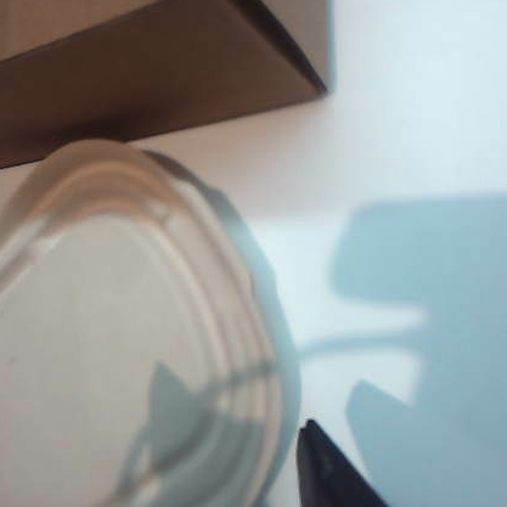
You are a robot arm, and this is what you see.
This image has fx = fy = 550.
How far must I translate sideways so my jaws align with the lid? Use centimetres.
Looks like 2.6 centimetres left.
I'd like the distance from the camera to the lid. Use centimetres.
Close to 17.9 centimetres.
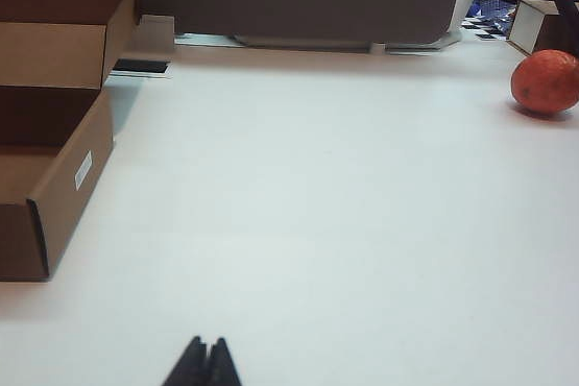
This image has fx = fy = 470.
How far must I translate sideways so my jaws align with the box near (14, 123)? Use centimetres.
Looks like 22.5 centimetres left.
I'd like the distance from the camera to the box near (14, 123). Use centimetres.
Close to 45.0 centimetres.
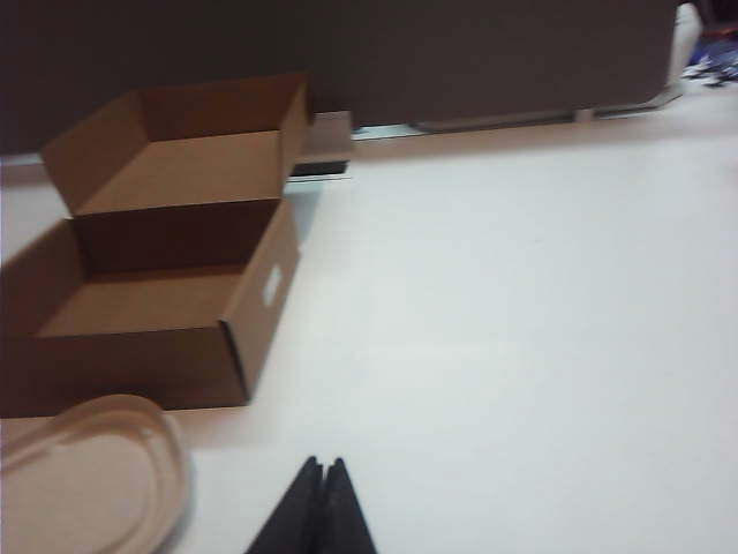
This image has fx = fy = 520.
How far must I translate sideways so my jaws align with the lid near (87, 473)? Use centimetres.
Looks like 15.2 centimetres left.
I'd like the distance from the camera to the lid near (87, 473). Use centimetres.
Close to 29.0 centimetres.
